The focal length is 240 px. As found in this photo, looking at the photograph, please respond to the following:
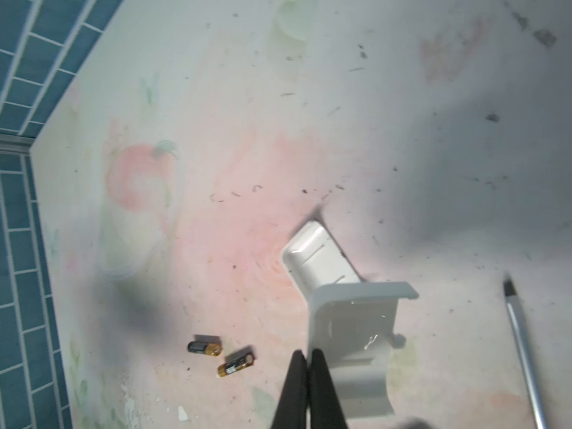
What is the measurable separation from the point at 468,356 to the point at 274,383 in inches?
5.75

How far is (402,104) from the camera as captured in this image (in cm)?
13.1

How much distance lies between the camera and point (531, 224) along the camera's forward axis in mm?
100

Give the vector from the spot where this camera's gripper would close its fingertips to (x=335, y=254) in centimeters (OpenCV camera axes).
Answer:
(2.7, -2.9, 6.4)

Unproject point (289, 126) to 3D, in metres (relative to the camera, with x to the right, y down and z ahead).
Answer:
(0.004, -0.059, 0.177)

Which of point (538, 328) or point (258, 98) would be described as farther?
point (258, 98)

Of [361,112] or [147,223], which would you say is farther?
[147,223]

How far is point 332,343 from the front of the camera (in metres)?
0.090

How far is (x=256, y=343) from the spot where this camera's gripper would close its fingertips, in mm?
128

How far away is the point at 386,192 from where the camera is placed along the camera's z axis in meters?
0.137

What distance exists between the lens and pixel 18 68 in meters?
0.442

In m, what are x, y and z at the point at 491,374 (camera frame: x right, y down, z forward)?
(0.103, 0.075, 0.110)

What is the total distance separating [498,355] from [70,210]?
0.613 meters

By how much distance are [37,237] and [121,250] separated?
46.6 centimetres

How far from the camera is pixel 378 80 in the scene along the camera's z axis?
0.454 ft

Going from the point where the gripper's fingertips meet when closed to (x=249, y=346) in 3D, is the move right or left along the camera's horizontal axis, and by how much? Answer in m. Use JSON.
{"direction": "left", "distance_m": 0.038}

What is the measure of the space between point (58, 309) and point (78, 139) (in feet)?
1.220

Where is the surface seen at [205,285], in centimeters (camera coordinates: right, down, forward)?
(-7.8, 6.7, 24.5)

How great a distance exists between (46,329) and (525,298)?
0.872 m

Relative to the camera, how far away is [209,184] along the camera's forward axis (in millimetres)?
234

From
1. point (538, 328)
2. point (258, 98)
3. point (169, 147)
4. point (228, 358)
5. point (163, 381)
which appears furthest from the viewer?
point (163, 381)

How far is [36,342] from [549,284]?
88.4 cm

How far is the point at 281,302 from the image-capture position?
0.617 feet

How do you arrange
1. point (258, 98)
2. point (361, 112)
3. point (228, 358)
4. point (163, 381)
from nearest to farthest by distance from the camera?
point (361, 112) < point (258, 98) < point (228, 358) < point (163, 381)

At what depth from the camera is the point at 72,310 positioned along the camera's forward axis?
50.2 centimetres

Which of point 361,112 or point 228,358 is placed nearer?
point 361,112

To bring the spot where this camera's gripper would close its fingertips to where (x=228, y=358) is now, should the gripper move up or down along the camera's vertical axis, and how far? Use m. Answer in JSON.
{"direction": "down", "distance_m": 0.073}
